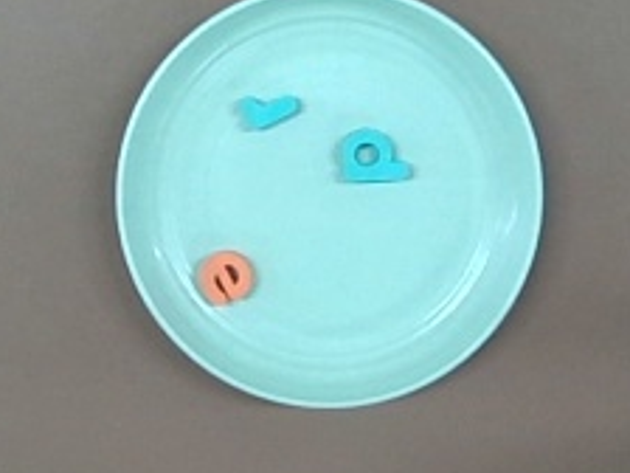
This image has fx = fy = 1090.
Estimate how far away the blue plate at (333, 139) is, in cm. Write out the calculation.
Actual size ≈ 19.7 cm
Edge pixels: (116, 195), (541, 195)
Apparent size = 541 - 116 = 425 px
Distance from the camera = focal length · actual size / apparent size = 1090 · 19.7 / 425 = 50.5 cm
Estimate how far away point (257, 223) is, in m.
0.53
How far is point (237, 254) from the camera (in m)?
0.53
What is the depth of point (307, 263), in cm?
53.2
